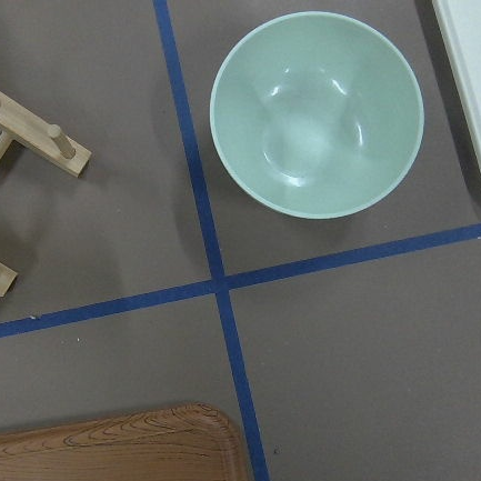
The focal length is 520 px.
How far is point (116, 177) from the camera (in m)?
0.381
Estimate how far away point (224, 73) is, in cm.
32.8
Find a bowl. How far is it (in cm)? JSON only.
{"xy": [316, 106], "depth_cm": 36.6}
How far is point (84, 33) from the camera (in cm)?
39.0
